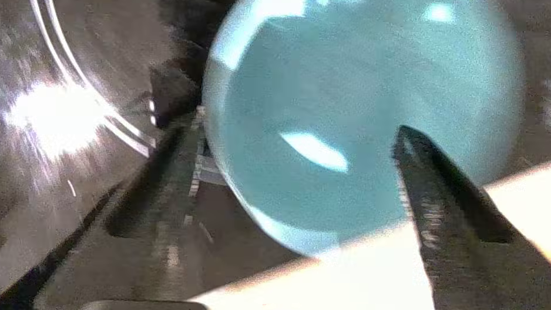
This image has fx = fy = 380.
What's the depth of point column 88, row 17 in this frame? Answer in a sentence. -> Relative to the camera, point column 88, row 17 sits at a depth of 17.5 centimetres.
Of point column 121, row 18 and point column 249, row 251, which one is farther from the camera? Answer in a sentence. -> Between point column 249, row 251 and point column 121, row 18, the more distant from the lens is point column 249, row 251.
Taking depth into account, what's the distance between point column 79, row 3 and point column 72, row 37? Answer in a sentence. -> The straight-line distance between point column 79, row 3 and point column 72, row 37 is 1.6 centimetres.
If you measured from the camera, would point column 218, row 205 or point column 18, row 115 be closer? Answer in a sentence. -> Of point column 18, row 115 and point column 218, row 205, the one nearer the lens is point column 18, row 115.
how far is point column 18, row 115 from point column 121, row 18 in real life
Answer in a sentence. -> The distance separating point column 121, row 18 and point column 18, row 115 is roughly 7.2 centimetres.
